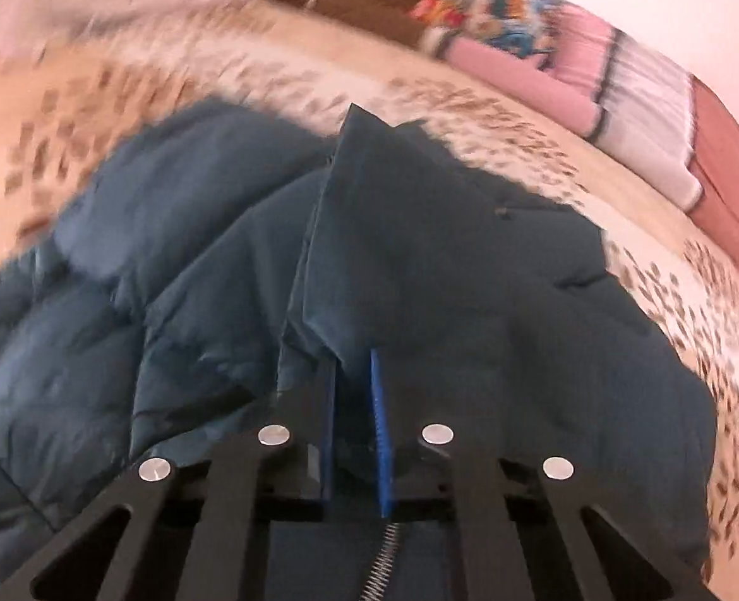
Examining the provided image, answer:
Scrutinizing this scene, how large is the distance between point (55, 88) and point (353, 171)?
0.466 m

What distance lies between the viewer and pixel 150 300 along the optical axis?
17.4cm

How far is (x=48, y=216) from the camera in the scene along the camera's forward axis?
0.221m

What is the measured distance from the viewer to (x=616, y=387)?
0.237 metres

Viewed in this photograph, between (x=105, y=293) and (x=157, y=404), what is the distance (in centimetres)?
6.9

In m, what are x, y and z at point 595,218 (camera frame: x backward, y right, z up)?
(-0.486, 0.322, 0.109)

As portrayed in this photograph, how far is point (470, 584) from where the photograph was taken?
4.5 cm

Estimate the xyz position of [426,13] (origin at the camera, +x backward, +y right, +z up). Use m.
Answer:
(-0.772, 0.148, 0.693)

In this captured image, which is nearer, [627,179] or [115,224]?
[115,224]

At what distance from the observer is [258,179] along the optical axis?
20.9 cm

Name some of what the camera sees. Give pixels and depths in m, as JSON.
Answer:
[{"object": "jacket", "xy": [355, 229], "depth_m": 0.153}, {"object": "zipper", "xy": [373, 584], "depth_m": 0.136}]

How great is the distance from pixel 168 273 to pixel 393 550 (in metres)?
0.167

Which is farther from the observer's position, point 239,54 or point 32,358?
point 239,54

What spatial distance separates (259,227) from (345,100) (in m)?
0.360

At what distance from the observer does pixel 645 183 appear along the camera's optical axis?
734 mm

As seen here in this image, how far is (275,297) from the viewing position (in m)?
0.180

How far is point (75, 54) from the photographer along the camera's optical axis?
38.8cm

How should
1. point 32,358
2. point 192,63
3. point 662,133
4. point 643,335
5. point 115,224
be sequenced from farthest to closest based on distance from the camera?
point 662,133 → point 192,63 → point 643,335 → point 115,224 → point 32,358
